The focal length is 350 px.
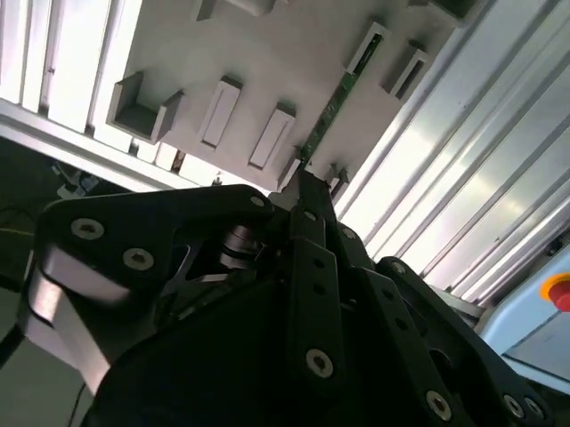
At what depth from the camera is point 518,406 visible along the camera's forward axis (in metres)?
0.081

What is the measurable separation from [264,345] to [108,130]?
295 millimetres

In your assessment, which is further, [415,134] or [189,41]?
[415,134]

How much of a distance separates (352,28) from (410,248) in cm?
21.9

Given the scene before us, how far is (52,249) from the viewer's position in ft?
0.226

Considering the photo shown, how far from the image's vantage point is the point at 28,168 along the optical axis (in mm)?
1248

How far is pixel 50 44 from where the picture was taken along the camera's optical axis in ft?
0.901

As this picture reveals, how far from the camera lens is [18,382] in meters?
1.380

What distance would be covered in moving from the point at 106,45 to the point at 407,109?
0.245m

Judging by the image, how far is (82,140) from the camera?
313mm

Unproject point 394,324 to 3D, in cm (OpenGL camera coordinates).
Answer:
(2.6, -2.7, -8.4)

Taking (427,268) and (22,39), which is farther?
(427,268)

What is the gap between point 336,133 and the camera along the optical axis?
0.968ft

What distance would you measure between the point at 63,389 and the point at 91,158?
153.6cm

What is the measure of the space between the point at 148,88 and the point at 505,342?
441mm

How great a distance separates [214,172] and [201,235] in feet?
0.765

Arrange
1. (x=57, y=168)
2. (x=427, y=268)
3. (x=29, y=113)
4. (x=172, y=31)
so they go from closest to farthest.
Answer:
(x=172, y=31), (x=29, y=113), (x=427, y=268), (x=57, y=168)

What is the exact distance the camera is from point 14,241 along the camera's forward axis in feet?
4.674

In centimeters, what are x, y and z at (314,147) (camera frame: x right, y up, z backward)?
(2.4, 5.0, -27.6)

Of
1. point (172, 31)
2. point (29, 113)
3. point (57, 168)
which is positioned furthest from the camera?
point (57, 168)

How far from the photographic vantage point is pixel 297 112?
287 millimetres

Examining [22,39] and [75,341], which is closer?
[75,341]

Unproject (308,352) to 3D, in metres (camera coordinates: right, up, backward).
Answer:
(0.005, -0.027, -0.066)
